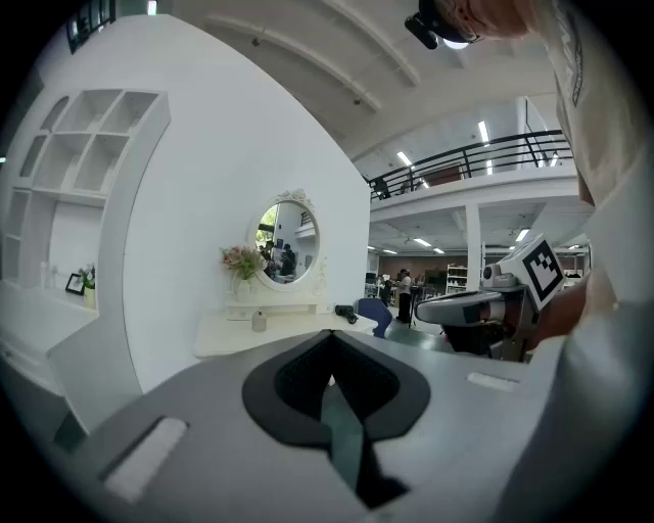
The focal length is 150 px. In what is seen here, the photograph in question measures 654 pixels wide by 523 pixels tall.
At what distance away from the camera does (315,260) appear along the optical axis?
114.1 centimetres

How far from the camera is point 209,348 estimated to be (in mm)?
430

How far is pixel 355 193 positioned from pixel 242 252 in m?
1.198

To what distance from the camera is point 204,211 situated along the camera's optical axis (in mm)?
718

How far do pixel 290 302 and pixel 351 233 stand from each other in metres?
0.841

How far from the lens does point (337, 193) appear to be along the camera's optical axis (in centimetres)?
130.4

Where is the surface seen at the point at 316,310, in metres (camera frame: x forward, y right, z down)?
(1.020, -0.091, 0.352)

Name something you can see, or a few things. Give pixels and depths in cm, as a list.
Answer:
- small pot (260, 322): 64.9 cm

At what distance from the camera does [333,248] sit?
126.6cm

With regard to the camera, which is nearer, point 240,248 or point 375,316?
point 240,248

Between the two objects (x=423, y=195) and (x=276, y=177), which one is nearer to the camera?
(x=276, y=177)

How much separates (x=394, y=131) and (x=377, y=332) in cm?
471.7

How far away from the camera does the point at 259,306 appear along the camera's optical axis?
785mm

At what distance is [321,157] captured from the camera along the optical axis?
47.04 inches

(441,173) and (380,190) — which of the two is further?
(380,190)

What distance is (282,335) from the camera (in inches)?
25.31

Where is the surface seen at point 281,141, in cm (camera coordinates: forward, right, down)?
(96.4, -36.0, -87.9)

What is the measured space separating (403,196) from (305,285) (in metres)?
3.225
